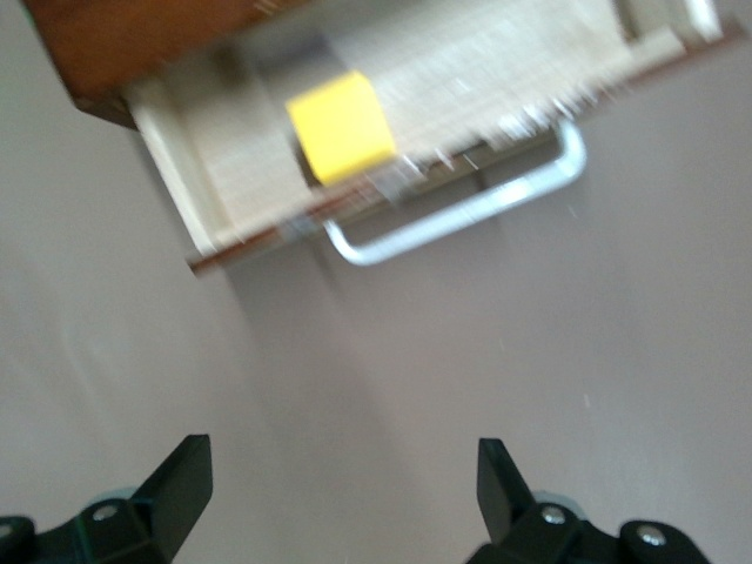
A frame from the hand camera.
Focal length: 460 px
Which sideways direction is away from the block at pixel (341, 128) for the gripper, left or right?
right
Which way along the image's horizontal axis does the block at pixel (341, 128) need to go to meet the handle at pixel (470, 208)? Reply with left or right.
right
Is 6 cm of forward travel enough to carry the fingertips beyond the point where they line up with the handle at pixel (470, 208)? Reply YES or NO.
NO
